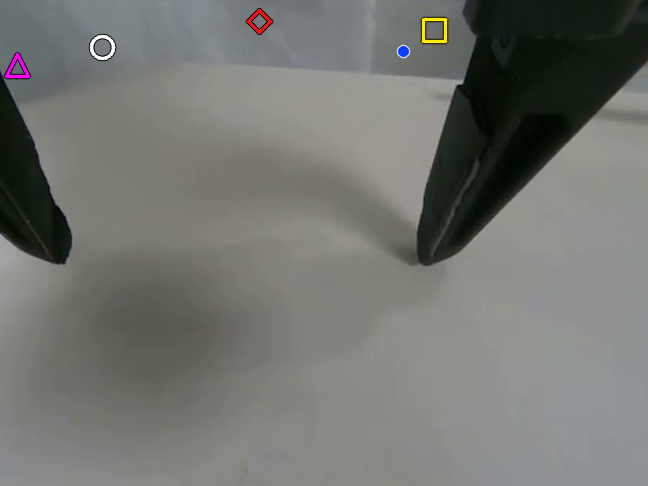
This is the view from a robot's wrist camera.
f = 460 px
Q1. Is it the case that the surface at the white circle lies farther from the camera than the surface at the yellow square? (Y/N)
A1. N

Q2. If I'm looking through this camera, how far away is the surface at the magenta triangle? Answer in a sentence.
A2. The distance from the camera to the surface at the magenta triangle comes out to 20.2in.

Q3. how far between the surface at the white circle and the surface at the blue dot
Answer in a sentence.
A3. From the surface at the white circle to the surface at the blue dot it is 19.6in.

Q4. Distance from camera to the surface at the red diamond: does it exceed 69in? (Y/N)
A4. N

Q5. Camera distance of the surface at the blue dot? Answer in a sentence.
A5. Seen from the camera, the surface at the blue dot lies at a depth of 32.1in.

